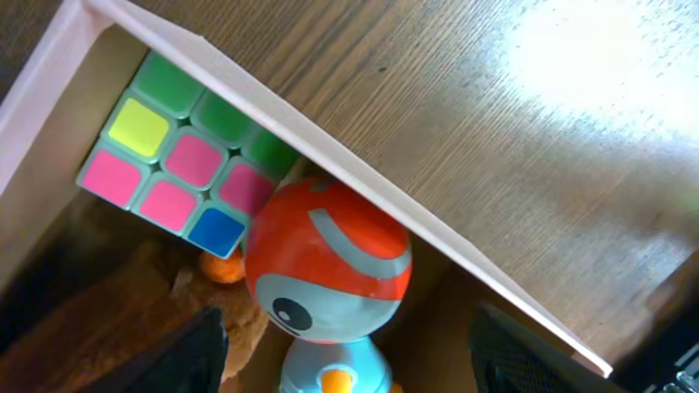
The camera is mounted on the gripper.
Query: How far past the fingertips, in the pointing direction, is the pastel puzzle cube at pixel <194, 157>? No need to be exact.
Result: Close to 41 mm.
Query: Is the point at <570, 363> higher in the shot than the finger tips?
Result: No.
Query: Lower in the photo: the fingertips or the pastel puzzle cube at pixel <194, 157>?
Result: The fingertips are lower in the photo.
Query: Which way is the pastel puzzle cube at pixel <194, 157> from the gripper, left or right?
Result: Left.
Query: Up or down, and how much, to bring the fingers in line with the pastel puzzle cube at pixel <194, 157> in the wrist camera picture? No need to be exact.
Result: Offset is 32 mm up.
